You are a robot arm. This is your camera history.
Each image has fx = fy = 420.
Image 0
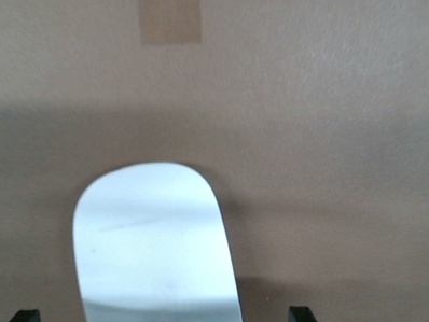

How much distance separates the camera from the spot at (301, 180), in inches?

6.8 inches

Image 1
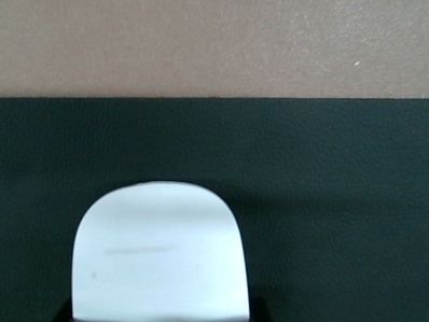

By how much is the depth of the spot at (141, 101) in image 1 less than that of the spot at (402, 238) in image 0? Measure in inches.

1.1 inches

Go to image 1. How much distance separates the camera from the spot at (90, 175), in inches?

6.1 inches

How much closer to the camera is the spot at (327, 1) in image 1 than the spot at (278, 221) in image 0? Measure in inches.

1.0 inches

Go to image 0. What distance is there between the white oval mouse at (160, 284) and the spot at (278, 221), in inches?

2.1 inches

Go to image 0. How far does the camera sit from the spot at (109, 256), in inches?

6.3 inches

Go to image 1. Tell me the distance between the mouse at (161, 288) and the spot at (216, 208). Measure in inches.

1.3 inches

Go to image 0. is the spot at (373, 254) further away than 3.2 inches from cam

yes

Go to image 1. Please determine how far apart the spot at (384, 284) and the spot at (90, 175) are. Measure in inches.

4.8 inches

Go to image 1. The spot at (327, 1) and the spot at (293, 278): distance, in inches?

4.1 inches

